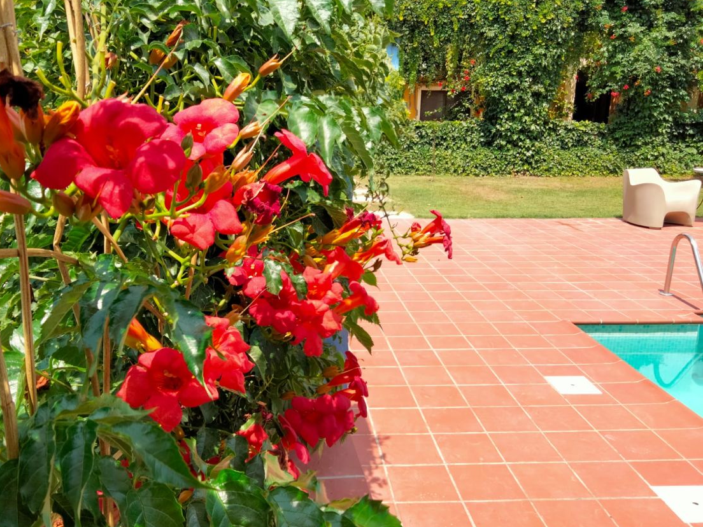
Operator: How wide is the red trumpet flower at (x=114, y=155), for grasping purposes? Report lengths in m. Format: JSON
Robot: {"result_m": 0.11}
Operator: How far is the red trumpet flower at (x=114, y=155) from where the picture was taken? Report lengths in m. Format: JSON
Robot: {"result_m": 0.60}
Operator: Distance of the red floor tile at (x=549, y=480) from the lens? Report lengths in m. Format: JSON
Robot: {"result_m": 2.41}
